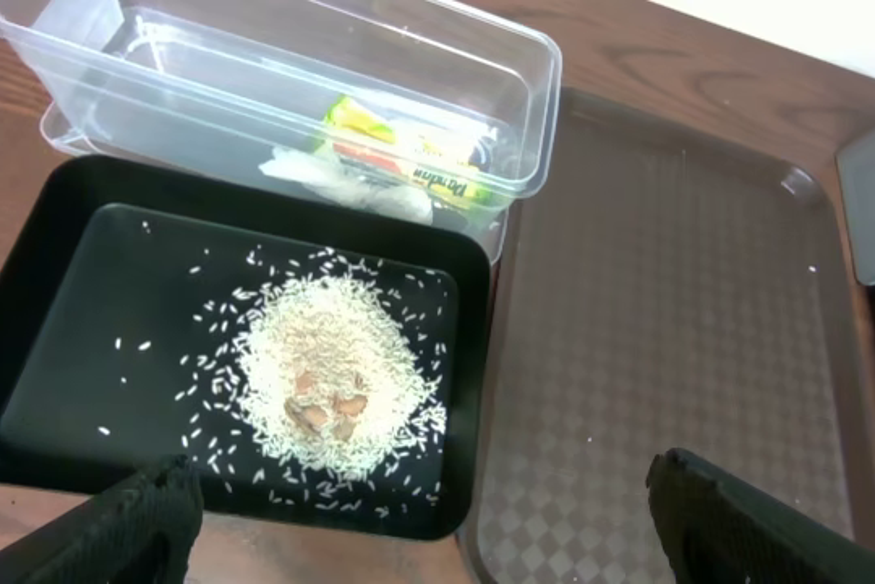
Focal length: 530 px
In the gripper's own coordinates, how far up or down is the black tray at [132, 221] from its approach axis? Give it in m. down 0.037 m
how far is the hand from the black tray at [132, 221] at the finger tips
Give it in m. ~0.322 m
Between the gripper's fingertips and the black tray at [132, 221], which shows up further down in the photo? the gripper's fingertips
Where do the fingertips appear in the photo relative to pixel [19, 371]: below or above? below
